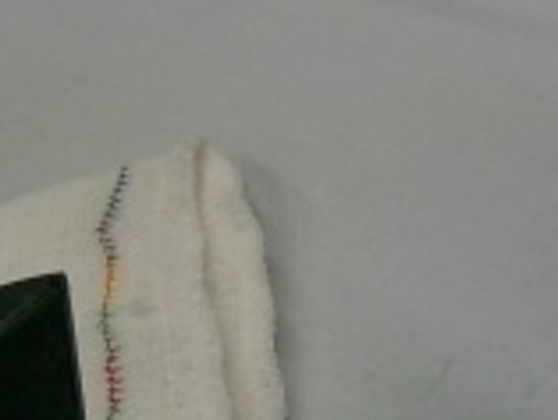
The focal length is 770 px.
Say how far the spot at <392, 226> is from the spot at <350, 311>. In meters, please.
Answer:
Roughly 0.027 m.
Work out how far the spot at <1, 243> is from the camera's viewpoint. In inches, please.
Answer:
Roughly 9.1 in.
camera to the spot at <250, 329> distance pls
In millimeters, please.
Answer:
Roughly 184 mm.
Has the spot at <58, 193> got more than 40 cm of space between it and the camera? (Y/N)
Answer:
N.
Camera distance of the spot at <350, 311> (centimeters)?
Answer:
Roughly 17.9 cm.
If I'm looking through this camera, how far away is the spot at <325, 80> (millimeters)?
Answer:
Roughly 241 mm.
